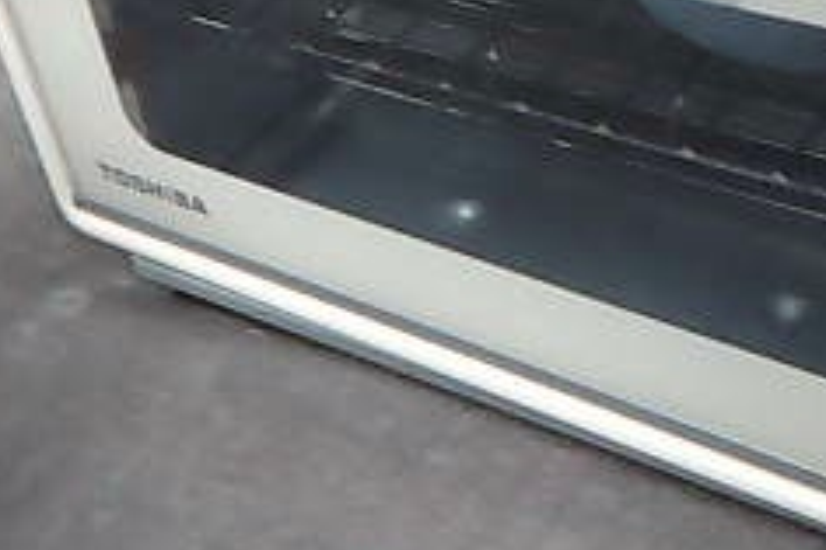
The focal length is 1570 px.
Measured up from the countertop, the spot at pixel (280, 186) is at 6.7 cm.
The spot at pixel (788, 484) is 3.1 cm above the countertop.
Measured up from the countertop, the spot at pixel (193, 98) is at 8.6 cm.
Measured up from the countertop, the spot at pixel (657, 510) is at 0.0 cm.
